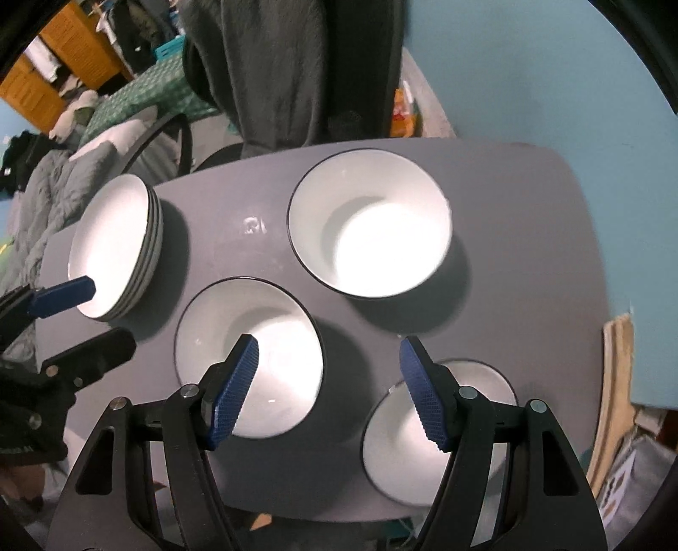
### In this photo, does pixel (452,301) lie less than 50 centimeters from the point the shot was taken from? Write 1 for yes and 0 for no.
1

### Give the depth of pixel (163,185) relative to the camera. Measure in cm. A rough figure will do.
Around 26 centimeters

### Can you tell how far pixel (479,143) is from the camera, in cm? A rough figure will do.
Around 22 centimeters

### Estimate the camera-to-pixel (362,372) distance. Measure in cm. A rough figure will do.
Around 19 centimeters

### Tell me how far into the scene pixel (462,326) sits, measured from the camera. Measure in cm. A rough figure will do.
Around 18 centimeters

